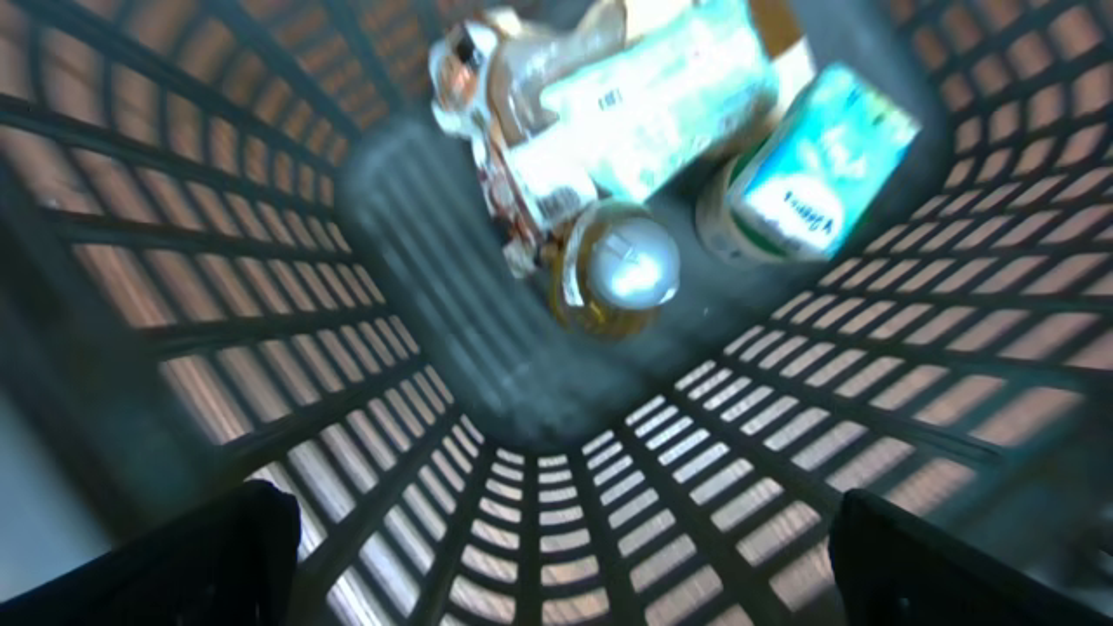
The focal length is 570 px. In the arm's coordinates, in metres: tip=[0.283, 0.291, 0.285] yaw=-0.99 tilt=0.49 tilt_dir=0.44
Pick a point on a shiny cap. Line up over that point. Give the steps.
Shiny cap: at (635, 253)
Where the gripper would land: (523, 380)
Gap right in the image ~ 0.035 m
Gap up in the image ~ 0.059 m
Image right, in the arm's axes = (cos(yaw), sin(yaw)) = (cos(-0.99), sin(-0.99)) = (0.549, -0.836)
Image up, in the arm's axes = (-sin(yaw), cos(yaw)) = (0.836, 0.549)
Move = gap right * image right + gap up * image up = 0.035 * (0.549, -0.836) + 0.059 * (0.836, 0.549) = (0.069, 0.003) m
Target = tip + move = (0.283, 0.291) + (0.069, 0.003) = (0.352, 0.294) m
Distance to move = sqrt(0.069**2 + 0.003**2) = 0.069 m
Lined up to begin with (within 0.02 m)? 0.069 >= 0.02, so no
